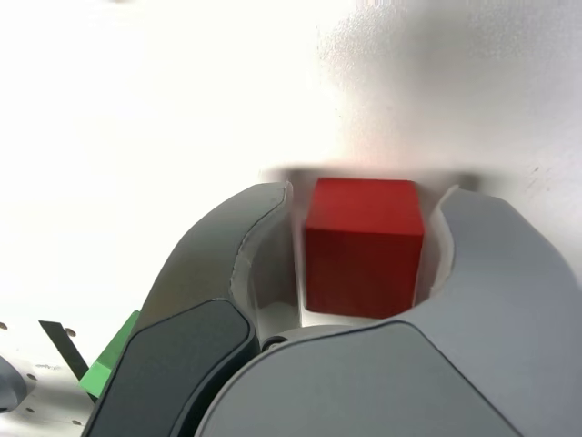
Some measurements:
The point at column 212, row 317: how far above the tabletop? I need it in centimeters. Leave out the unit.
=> 9.3
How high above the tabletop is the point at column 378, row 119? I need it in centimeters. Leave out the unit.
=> 0.0
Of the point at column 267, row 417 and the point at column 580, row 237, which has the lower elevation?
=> point at column 580, row 237
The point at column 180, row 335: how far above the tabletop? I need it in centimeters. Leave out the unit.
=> 9.8
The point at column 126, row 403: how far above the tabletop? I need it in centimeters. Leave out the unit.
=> 11.1
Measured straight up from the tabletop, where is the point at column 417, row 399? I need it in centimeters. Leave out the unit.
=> 10.6
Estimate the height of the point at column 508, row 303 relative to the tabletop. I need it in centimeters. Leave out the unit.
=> 8.6
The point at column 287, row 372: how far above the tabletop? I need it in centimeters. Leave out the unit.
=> 10.5
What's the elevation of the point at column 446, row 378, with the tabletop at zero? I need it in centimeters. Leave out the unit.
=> 10.3
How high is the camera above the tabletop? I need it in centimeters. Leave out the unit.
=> 13.8
